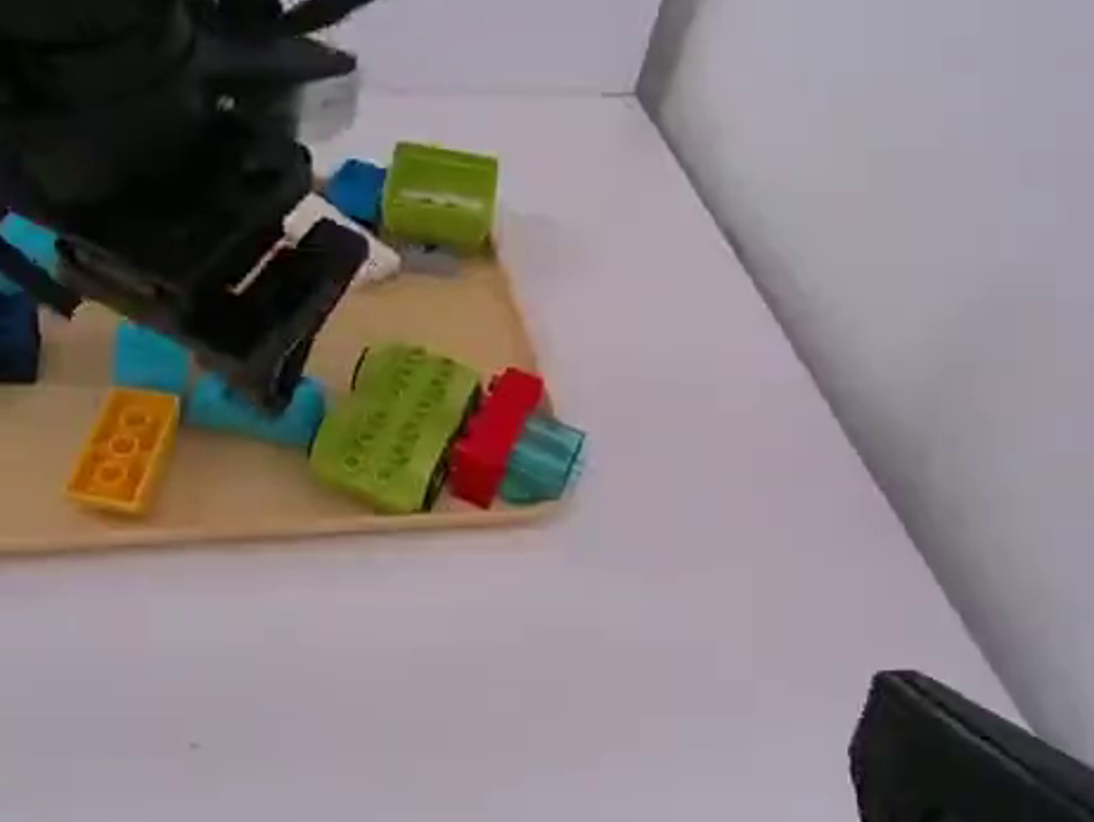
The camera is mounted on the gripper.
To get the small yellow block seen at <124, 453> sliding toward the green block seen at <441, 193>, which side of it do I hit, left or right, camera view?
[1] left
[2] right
1
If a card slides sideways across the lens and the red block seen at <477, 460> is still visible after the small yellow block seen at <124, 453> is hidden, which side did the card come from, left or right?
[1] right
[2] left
2
